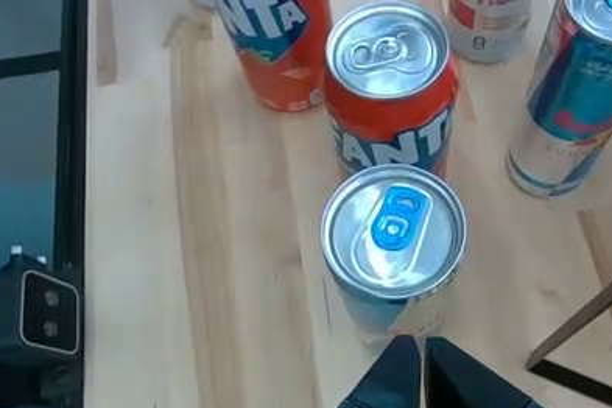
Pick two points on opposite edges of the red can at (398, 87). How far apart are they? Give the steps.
Physical span ≈ 6.0 cm
Edges: (324, 85), (456, 90)
Span in the image = √((456 - 324)² + (90 - 85)²) = 132 px
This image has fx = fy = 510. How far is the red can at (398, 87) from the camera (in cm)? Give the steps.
Distance from the camera = focal length × physical span / span in the image = 510 × 6.0 / 132 = 23.2 cm
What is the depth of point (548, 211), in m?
0.323
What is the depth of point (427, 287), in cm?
17.5
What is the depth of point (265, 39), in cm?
28.8
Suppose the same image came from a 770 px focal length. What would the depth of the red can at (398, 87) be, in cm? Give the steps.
Distance from the camera = focal length × physical span / span in the image = 770 × 6.0 / 132 = 35.0 cm
